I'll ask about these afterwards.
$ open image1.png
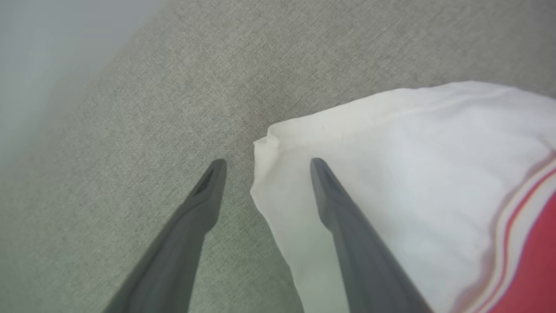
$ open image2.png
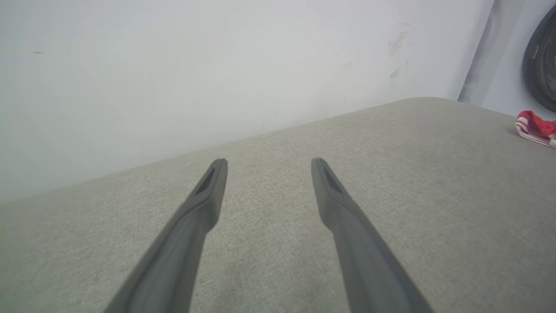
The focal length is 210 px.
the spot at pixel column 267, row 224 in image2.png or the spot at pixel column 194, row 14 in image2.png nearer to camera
That would be the spot at pixel column 267, row 224 in image2.png.
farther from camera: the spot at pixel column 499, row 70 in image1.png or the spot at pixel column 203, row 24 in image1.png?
The spot at pixel column 203, row 24 in image1.png, I'd say.
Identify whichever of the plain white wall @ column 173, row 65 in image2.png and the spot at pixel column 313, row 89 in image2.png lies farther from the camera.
The spot at pixel column 313, row 89 in image2.png is the more distant one.
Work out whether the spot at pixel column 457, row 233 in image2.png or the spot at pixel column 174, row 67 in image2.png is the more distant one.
Looks like the spot at pixel column 174, row 67 in image2.png.
